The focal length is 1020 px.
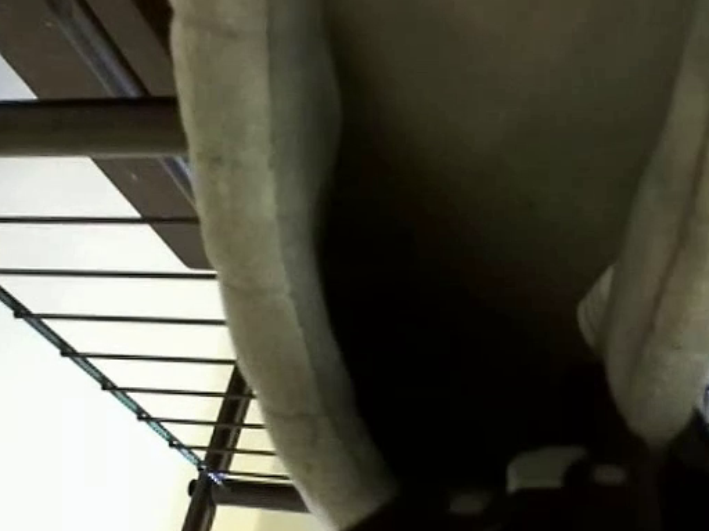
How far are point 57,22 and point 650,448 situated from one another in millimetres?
354

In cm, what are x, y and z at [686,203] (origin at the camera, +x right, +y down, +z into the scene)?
(4.1, -0.8, 12.3)

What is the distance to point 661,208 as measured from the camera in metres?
0.128

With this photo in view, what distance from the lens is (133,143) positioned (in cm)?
24.4

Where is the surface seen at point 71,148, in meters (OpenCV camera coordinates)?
(-0.067, -0.028, 0.251)

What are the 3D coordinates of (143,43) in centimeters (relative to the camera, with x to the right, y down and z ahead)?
(-9.1, -9.7, 45.8)

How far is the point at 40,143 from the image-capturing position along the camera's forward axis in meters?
0.252

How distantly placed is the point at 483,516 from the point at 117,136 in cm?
15.8

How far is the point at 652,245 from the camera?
0.429ft

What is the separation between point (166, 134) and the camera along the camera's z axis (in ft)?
0.787

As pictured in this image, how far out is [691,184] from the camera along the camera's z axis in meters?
0.122

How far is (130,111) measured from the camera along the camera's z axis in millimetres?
243

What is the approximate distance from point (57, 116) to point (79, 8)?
0.179 meters

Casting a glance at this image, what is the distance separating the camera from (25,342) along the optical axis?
0.900 meters

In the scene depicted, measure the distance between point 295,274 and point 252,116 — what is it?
0.023m

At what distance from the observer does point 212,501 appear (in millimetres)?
522
